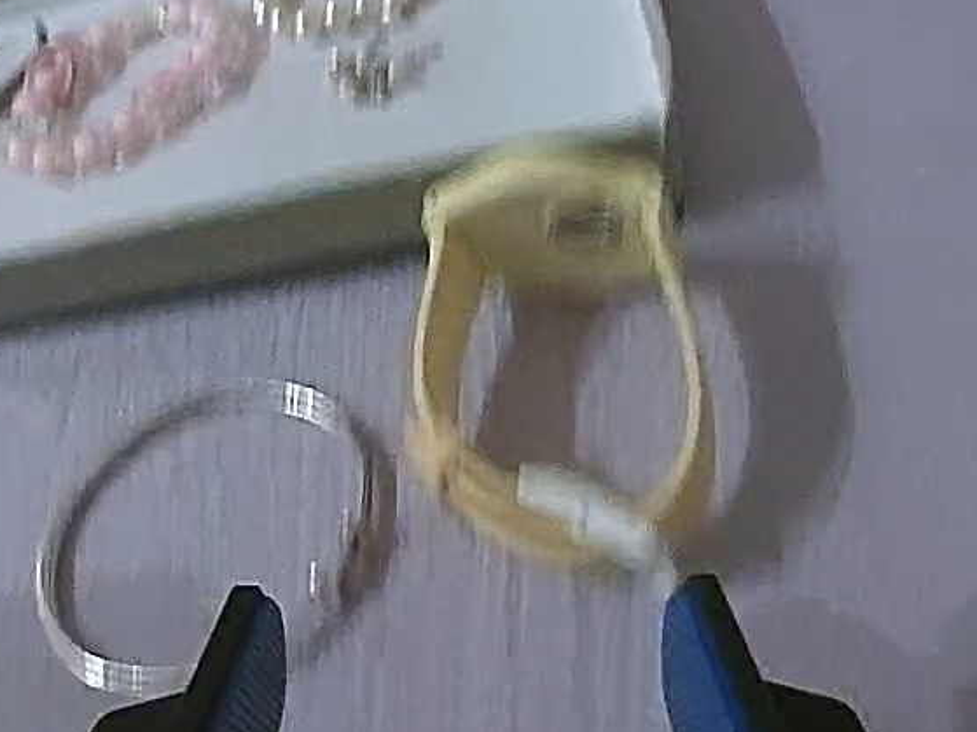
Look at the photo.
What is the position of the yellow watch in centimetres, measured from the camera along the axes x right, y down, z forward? [1.9, -2.2, 19.9]
